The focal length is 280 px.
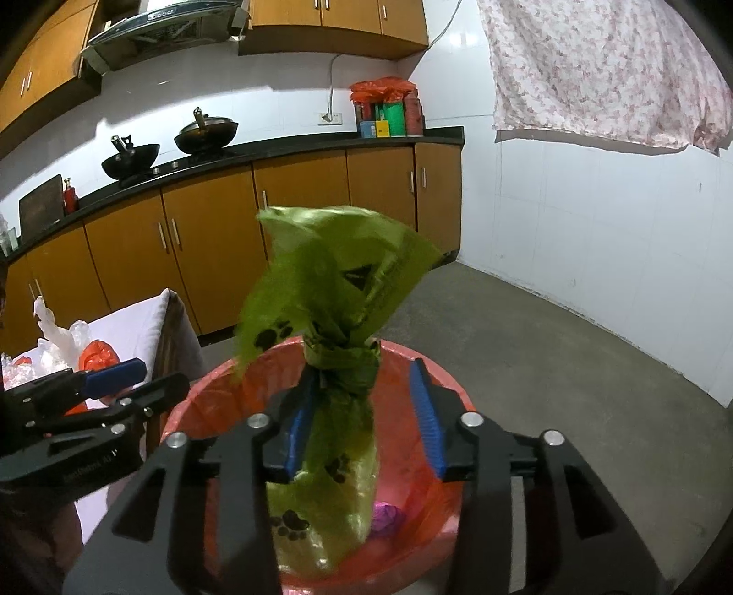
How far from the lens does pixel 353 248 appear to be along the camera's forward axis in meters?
0.087

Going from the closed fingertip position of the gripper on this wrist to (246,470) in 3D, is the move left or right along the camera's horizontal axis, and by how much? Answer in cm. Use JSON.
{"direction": "left", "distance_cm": 3.1}

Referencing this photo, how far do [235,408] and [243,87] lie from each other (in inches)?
66.62

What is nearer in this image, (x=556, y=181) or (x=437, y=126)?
(x=556, y=181)

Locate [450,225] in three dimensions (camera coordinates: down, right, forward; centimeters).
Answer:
(-42.5, 50.4, 157.5)

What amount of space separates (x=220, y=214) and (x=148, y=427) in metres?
0.957

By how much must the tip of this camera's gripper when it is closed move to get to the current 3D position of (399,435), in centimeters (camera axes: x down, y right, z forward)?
(12.9, 4.0, 18.0)

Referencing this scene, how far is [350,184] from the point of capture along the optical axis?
1181 mm

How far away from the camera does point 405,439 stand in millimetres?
303

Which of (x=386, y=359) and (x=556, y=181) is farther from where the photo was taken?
(x=556, y=181)

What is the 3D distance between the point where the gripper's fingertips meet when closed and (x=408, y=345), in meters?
0.955

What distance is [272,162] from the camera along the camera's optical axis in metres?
0.978

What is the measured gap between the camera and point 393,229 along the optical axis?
0.088 metres

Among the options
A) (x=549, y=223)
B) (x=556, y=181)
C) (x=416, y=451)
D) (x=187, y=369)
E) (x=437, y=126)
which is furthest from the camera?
(x=437, y=126)

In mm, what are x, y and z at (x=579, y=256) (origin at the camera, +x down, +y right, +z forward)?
(-192, 983, 1006)

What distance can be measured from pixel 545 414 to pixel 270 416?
0.888m

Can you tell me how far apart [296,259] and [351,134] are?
6.079 feet

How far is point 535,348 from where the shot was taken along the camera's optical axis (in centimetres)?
94.7

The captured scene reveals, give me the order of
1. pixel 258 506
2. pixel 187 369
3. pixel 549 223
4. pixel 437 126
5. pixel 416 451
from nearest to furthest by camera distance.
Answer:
1. pixel 258 506
2. pixel 416 451
3. pixel 187 369
4. pixel 549 223
5. pixel 437 126

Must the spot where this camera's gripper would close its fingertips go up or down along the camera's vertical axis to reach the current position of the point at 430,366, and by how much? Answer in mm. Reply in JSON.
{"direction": "down", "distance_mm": 29}

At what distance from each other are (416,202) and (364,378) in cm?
141.1

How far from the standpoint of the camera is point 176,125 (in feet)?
3.490

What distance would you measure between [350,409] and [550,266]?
1.416 meters

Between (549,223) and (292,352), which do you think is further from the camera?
(549,223)

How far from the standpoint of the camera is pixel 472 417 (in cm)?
7.8

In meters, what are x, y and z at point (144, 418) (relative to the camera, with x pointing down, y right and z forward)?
(0.055, -0.102, 0.091)

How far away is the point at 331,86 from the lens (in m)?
1.406
